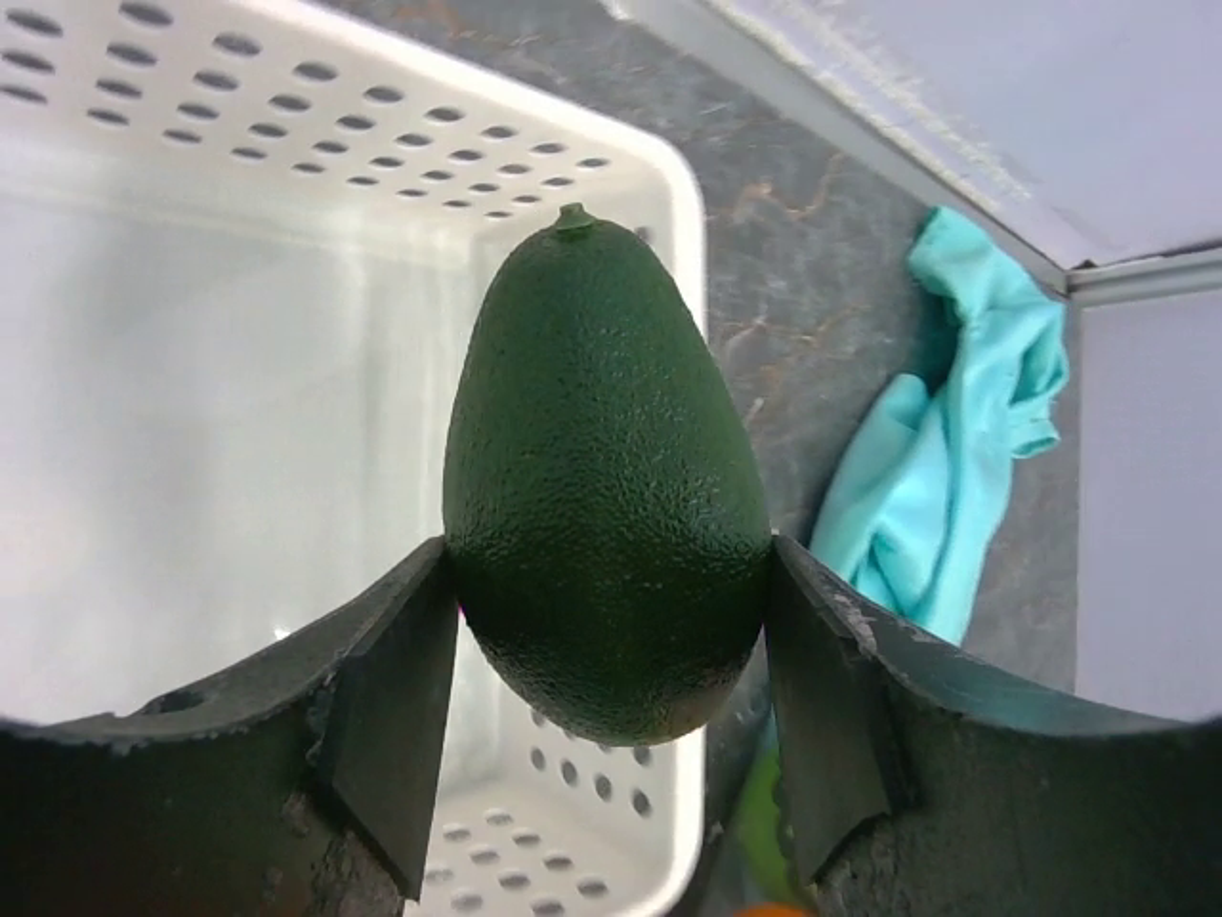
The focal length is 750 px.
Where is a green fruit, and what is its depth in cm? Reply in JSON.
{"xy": [608, 535], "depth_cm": 11.2}
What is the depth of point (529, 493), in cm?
11.5
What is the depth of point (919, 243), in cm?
46.7
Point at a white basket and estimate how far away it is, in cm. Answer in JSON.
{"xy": [264, 199], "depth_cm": 20.4}
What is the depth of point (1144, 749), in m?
0.042
